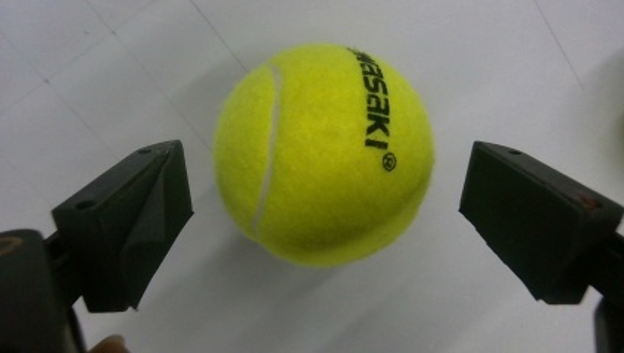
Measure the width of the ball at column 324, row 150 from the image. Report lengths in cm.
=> 5.8 cm
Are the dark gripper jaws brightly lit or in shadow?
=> Mostly in shadow
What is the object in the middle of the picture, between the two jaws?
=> A tennis ball
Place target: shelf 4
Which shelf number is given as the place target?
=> The place target is shelf 4.
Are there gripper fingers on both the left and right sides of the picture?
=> Yes, on both sides
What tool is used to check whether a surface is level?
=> A spirit level
